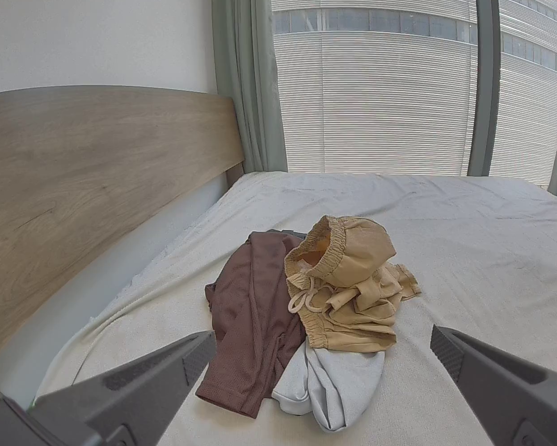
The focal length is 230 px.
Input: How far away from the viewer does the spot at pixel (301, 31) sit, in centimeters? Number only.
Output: 118.0
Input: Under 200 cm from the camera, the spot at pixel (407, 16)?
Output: Yes.
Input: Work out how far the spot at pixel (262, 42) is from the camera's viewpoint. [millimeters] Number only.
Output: 1071
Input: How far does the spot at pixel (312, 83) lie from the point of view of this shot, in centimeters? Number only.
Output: 130.5
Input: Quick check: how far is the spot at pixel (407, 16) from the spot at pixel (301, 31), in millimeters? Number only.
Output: 693
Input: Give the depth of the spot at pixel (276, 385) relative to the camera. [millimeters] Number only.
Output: 267
